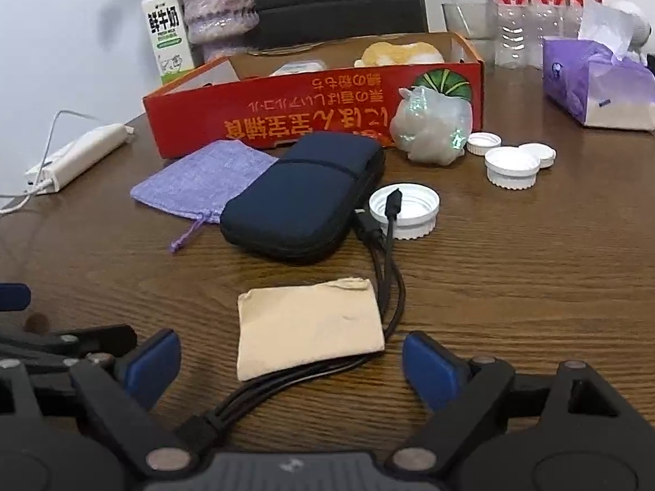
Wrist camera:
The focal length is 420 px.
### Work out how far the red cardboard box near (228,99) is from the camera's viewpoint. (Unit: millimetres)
364 mm.

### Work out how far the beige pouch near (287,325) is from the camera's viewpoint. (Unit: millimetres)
174 mm.

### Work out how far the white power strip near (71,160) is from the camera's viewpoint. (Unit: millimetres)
434 mm.

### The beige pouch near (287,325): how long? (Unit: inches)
2.3 in.

